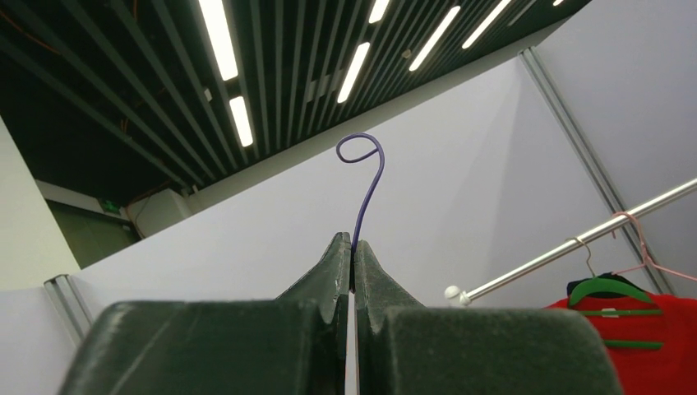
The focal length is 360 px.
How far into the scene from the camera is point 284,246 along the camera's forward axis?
759 millimetres

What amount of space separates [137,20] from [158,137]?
1150mm

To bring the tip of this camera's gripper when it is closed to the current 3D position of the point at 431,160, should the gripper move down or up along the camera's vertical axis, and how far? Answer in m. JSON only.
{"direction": "up", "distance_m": 0.118}

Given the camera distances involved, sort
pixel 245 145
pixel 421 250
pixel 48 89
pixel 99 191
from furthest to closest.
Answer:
pixel 245 145
pixel 99 191
pixel 48 89
pixel 421 250

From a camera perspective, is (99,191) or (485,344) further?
(99,191)

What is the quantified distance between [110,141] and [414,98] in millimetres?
3363

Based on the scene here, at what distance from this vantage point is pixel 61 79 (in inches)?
65.84

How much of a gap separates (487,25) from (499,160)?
138.43 inches

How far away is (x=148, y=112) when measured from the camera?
2317 millimetres

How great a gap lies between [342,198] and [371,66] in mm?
2876

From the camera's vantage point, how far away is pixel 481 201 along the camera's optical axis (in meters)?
0.876

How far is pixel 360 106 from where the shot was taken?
4166 mm

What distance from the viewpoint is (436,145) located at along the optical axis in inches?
34.22

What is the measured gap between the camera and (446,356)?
32 millimetres

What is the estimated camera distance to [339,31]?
8.438 feet

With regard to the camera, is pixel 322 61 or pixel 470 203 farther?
pixel 322 61

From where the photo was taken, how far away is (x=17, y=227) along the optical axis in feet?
3.480

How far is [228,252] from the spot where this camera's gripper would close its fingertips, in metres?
0.645

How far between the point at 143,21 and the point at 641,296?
2050 millimetres

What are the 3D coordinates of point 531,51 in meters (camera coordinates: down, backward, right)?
(-0.397, -0.935, 0.469)

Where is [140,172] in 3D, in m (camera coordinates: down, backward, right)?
(-0.237, -2.911, -1.769)

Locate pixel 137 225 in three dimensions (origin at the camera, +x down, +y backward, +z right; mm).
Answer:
(224, -3285, -2027)

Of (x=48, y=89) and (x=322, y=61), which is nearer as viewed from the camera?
(x=48, y=89)

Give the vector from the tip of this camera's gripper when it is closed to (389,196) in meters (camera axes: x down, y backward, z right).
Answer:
(-0.030, -0.676, 0.080)

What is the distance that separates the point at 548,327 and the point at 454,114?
0.917 m

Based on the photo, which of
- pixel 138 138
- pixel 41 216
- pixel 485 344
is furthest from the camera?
pixel 138 138

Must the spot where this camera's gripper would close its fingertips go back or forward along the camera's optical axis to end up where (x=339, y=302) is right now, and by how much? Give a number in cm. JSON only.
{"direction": "back", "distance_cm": 6.9}
